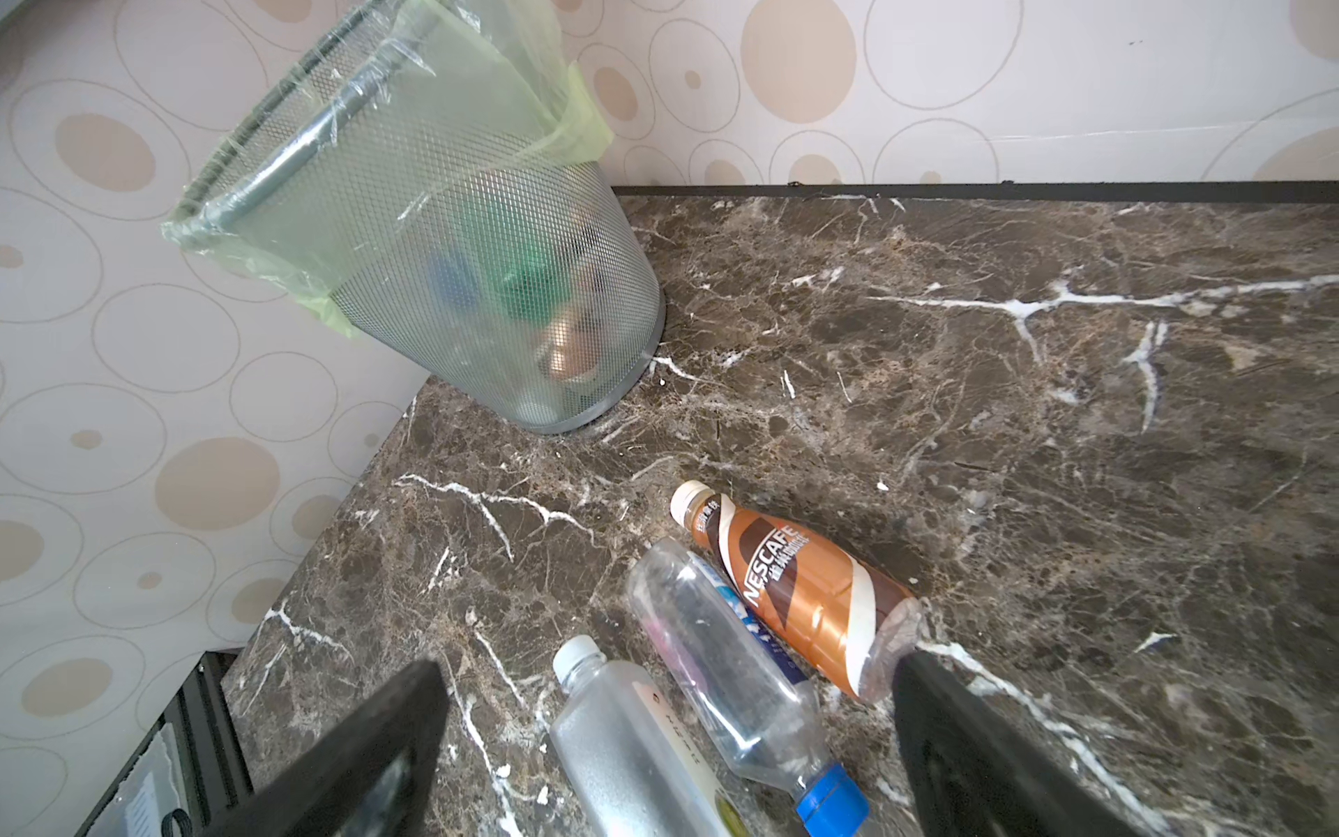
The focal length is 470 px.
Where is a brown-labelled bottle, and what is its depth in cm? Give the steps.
Position in the image: (798, 586)
Edges: (763, 621), (817, 533)
Apparent span = sqrt((817 - 763)**2 + (621 - 533)**2) = 103 px
Physical span ~ 5.4 cm
Depth = focal length * physical span / apparent span = 470 * 5.4 / 103 = 24.6 cm
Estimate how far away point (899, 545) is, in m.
0.29
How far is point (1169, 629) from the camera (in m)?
0.22
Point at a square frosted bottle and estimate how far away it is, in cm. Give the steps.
Position in the image: (630, 745)
Edges: (571, 785), (681, 722)
Apparent span = sqrt((681 - 571)**2 + (785 - 722)**2) = 127 px
Physical span ~ 6.7 cm
Depth = focal length * physical span / apparent span = 470 * 6.7 / 127 = 24.8 cm
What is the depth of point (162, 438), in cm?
49.3
